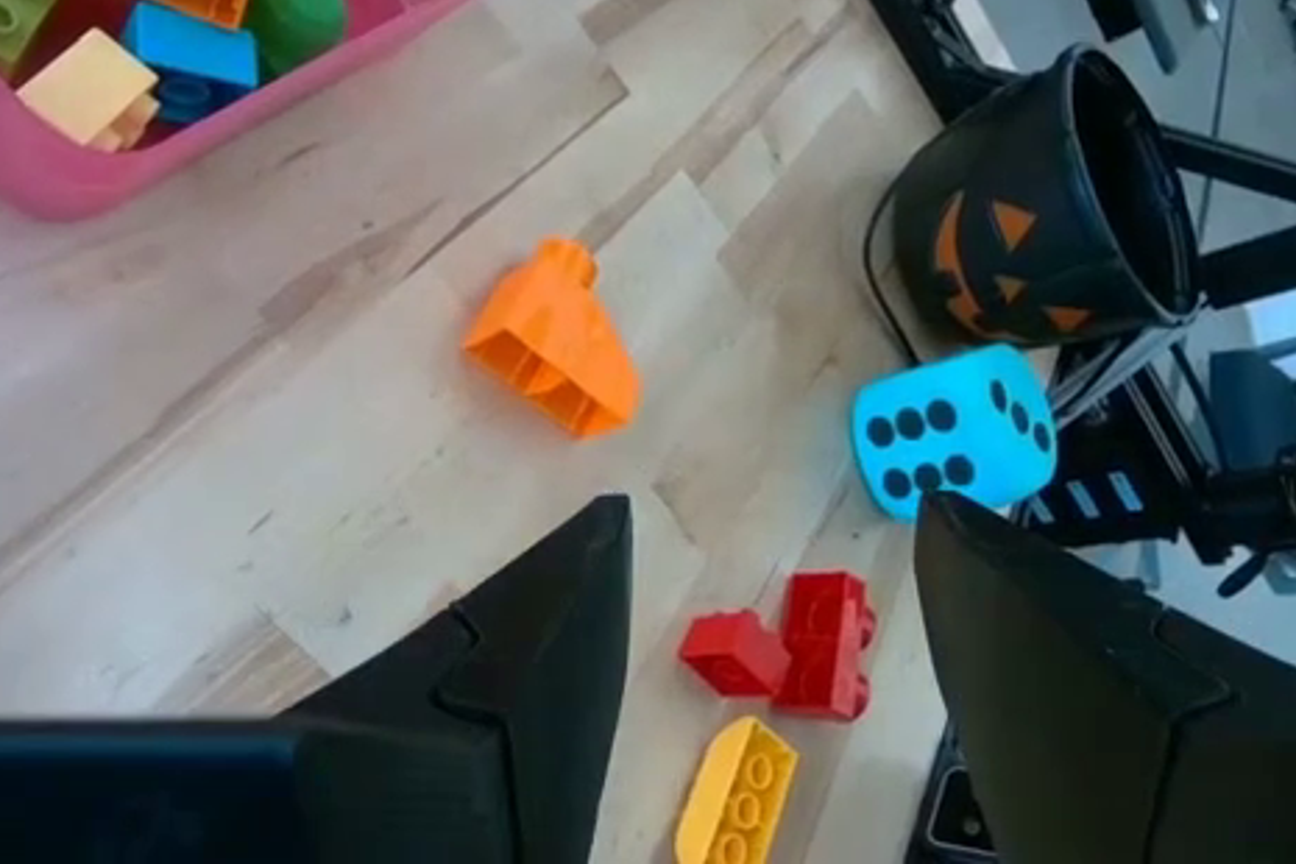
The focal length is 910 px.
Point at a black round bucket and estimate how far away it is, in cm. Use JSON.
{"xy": [1043, 235], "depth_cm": 49.0}
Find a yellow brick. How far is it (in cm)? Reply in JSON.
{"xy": [90, 87], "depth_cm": 24.2}
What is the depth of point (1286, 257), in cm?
63.1
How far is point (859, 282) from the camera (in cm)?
54.2
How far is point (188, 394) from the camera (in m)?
0.27
